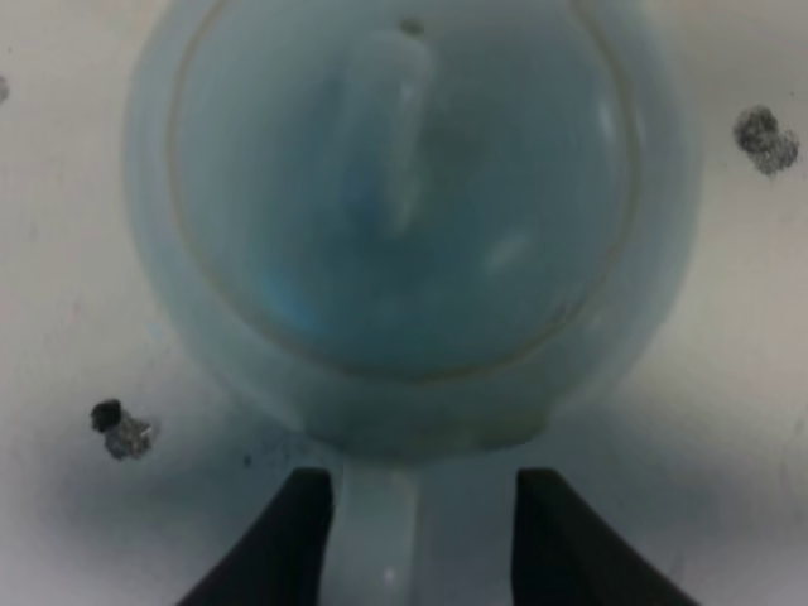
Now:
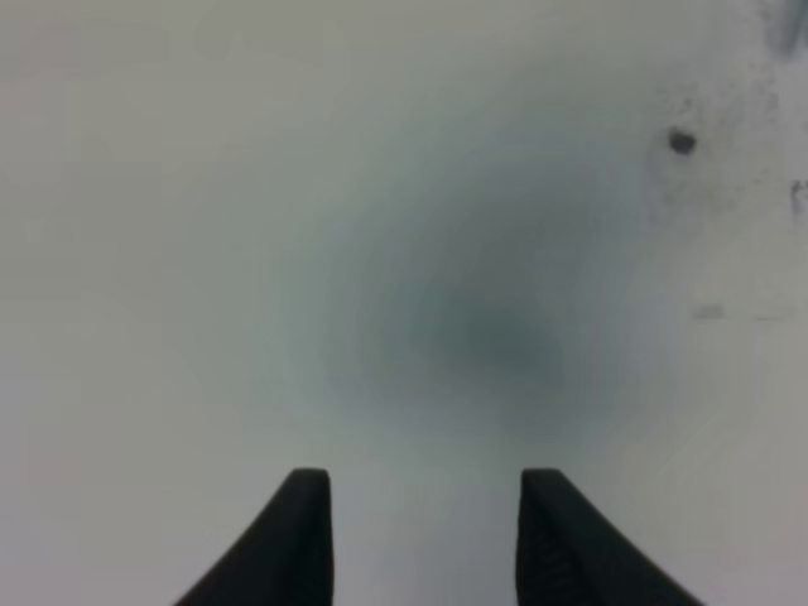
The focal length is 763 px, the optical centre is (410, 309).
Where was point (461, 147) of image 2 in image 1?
out of view
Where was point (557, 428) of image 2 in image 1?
out of view
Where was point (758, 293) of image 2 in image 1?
out of view
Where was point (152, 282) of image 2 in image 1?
out of view
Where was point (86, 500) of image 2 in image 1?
out of view
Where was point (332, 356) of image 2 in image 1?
out of view
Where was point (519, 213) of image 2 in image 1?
out of view
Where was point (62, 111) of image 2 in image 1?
out of view
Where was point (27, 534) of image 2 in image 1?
out of view
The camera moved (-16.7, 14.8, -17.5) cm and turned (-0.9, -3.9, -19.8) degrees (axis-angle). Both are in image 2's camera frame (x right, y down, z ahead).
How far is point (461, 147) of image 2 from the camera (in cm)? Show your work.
Match in image 1: out of view, so can't triangulate
Estimated depth: about 34.7 cm
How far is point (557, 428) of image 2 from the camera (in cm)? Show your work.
Match in image 1: out of view, so can't triangulate
Estimated depth: about 33.9 cm
